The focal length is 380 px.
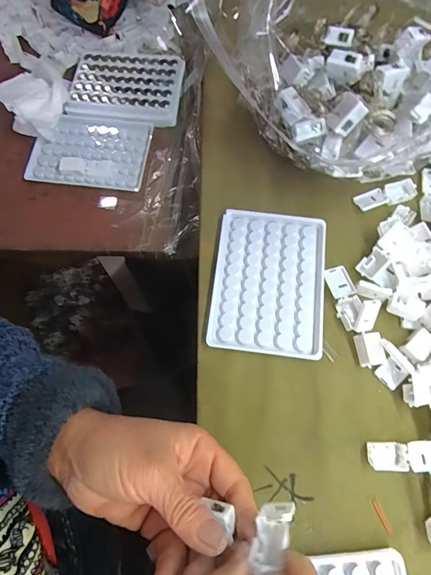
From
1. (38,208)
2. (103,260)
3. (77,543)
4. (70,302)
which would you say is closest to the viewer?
(77,543)

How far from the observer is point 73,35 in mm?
475

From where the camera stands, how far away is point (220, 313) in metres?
0.320

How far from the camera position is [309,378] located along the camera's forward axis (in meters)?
0.303

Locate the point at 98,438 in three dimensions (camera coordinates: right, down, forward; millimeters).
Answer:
(-72, 93, 232)

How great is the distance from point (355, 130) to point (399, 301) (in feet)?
0.461

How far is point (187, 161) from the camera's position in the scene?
0.416m

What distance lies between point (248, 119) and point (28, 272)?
800 mm

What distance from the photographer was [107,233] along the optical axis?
400 millimetres

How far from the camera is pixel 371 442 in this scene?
0.286 metres

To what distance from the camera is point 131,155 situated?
41.8cm

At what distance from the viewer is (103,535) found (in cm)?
37.5

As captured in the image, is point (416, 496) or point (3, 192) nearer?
point (416, 496)

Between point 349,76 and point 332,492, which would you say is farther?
point 349,76

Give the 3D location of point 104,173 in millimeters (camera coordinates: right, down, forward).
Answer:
(-120, -123, 410)

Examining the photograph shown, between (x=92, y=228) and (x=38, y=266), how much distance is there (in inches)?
26.22

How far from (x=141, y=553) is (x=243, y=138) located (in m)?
0.432

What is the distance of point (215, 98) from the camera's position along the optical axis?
405 mm

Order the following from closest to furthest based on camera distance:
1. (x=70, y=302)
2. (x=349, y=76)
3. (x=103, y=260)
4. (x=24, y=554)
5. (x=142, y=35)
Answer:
(x=24, y=554)
(x=349, y=76)
(x=142, y=35)
(x=103, y=260)
(x=70, y=302)

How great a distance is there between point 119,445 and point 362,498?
0.594 feet

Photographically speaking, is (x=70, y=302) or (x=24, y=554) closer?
(x=24, y=554)

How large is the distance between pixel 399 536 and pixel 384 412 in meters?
0.083

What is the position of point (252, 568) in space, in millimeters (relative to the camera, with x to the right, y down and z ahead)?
(19, 144, 194)
